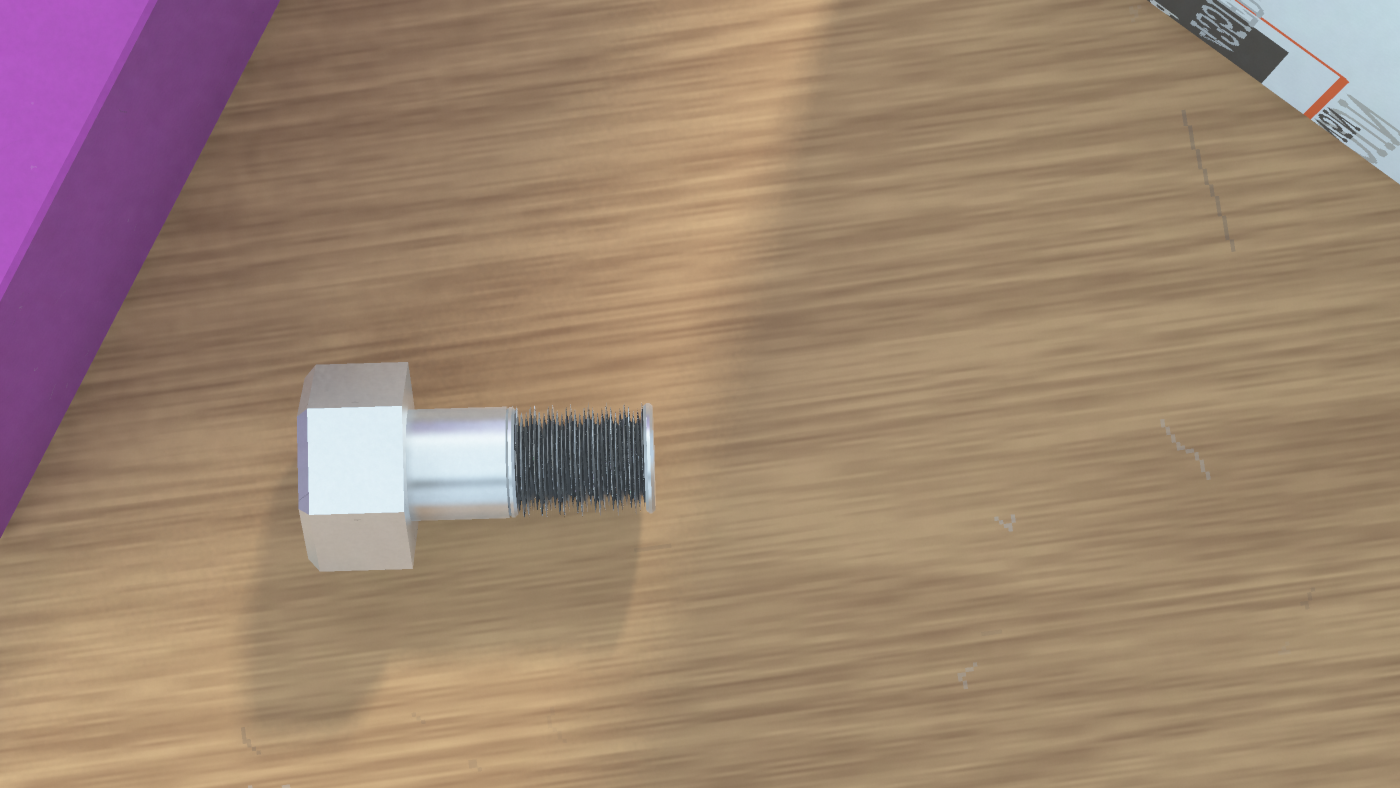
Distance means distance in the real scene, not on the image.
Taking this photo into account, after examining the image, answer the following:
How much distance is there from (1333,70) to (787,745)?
0.121m

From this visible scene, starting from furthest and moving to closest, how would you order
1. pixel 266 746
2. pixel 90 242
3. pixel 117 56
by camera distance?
1. pixel 266 746
2. pixel 90 242
3. pixel 117 56

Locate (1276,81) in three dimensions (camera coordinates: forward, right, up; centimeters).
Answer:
(51.0, 8.2, 4.4)

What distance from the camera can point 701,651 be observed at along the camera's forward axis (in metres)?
0.510

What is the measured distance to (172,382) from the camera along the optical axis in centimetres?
51.3

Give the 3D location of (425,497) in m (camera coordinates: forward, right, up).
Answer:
(0.493, -0.038, -0.014)

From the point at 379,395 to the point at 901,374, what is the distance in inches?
2.99

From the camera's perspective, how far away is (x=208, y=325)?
1.686 ft

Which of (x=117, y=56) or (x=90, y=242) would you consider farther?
(x=90, y=242)

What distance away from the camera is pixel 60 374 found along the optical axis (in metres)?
0.497

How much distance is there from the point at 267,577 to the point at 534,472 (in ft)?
0.149

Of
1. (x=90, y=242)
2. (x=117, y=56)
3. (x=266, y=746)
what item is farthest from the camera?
(x=266, y=746)

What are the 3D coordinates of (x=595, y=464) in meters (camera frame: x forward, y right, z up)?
(0.495, -0.014, -0.010)

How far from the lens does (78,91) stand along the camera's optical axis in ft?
1.460

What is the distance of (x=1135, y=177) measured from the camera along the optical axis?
1.692ft

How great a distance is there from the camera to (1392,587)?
51.1 centimetres

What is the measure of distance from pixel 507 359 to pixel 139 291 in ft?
0.176

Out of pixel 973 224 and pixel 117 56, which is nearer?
pixel 117 56

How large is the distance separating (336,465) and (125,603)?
0.146 feet

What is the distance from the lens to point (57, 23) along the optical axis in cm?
44.6

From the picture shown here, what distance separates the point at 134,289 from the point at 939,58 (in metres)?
0.120

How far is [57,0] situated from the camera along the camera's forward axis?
1.463 feet

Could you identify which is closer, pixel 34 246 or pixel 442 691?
pixel 34 246
